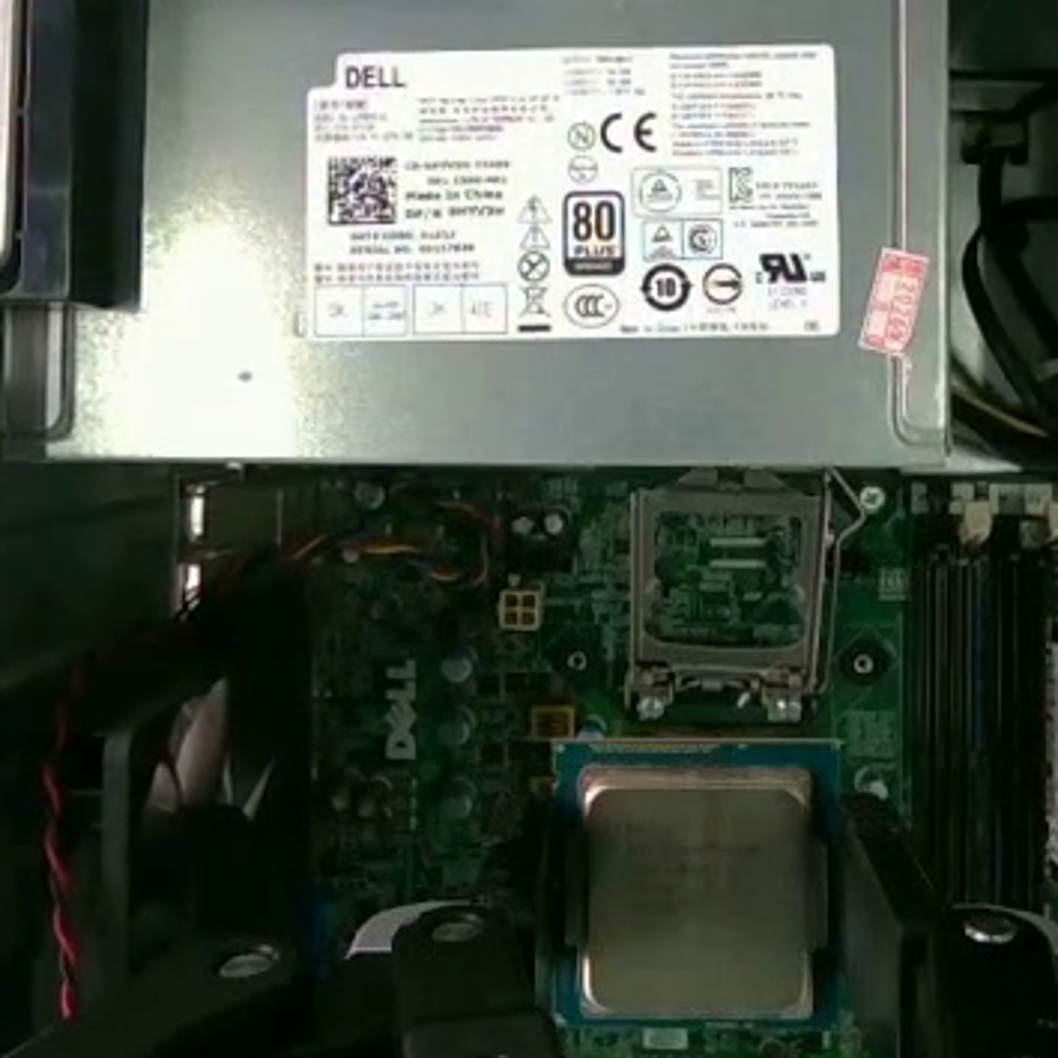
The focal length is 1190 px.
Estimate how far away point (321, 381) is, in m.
0.17
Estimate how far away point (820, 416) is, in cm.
17.1
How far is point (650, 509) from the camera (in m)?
0.31
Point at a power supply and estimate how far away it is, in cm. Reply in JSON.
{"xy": [545, 195], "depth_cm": 17.3}
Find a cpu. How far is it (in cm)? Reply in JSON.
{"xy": [697, 883], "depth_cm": 14.9}
